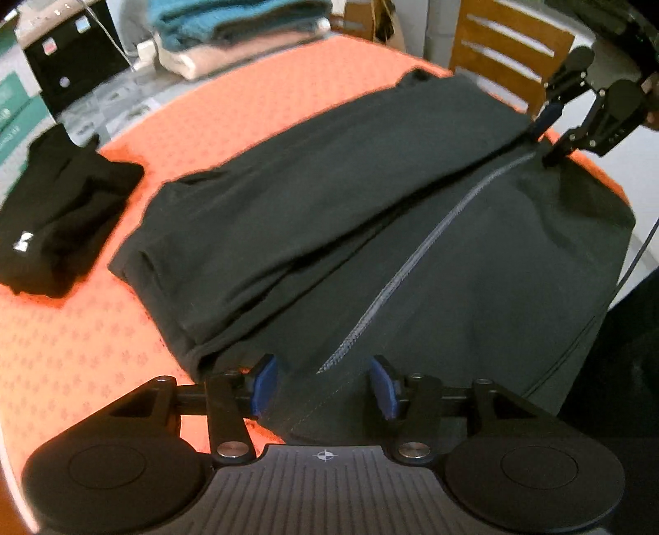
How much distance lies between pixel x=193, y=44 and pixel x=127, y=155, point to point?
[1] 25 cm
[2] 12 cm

[1] 25 cm

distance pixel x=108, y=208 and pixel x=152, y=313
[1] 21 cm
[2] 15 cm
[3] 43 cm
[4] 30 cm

[2] 15 cm

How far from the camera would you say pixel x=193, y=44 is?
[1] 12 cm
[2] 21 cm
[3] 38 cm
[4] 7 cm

[3] 38 cm

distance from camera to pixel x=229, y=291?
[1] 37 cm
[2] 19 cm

[2] 19 cm

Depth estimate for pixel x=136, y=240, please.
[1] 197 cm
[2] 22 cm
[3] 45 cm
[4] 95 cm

[2] 22 cm

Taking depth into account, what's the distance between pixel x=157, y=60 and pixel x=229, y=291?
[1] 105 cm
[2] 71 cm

[2] 71 cm

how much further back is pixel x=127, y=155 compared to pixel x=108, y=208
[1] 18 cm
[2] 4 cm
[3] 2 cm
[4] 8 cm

[4] 8 cm

